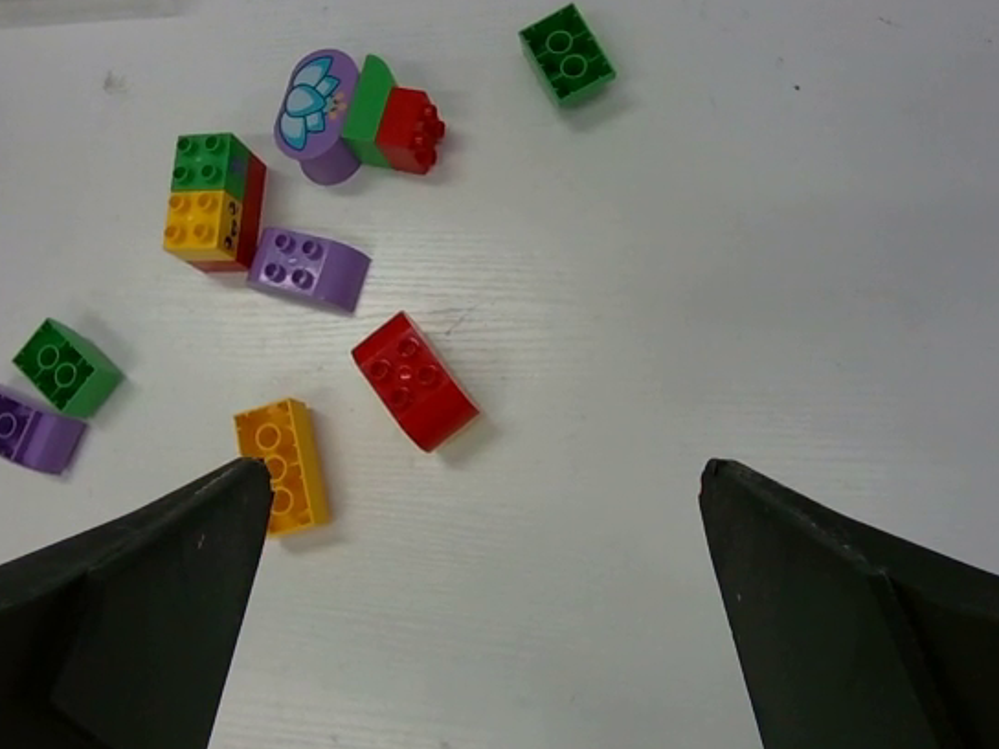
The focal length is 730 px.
### If a robot mixed up left and right and fetched what it thought was the left one of the green brick at (566, 55) and the small purple brick at (296, 265) in this image, which would it bring, the green brick at (566, 55) or the small purple brick at (296, 265)?
The green brick.

### Suppose the green brick at (566, 55) was accidentally set down in the small purple brick at (296, 265)'s spot. To return it, should it go left or right in this view?
Right.

### Turning the image 90 degrees counterclockwise, in which half would the curved purple brick at (313, 114) land, bottom or top?
Bottom.

### With y measured upward from the image's bottom edge, is the y of the curved purple brick at (313, 114) less than the y of the small purple brick at (296, 265)?
No.

